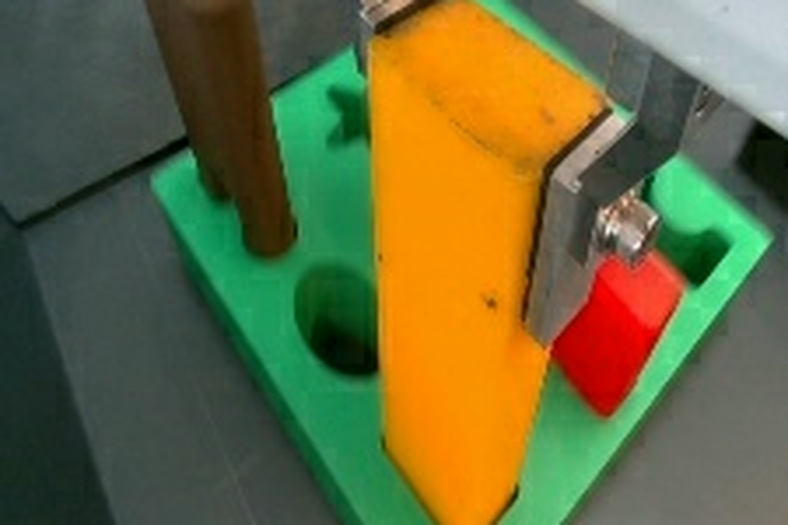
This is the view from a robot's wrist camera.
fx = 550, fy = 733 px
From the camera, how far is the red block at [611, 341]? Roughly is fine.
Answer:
207 mm
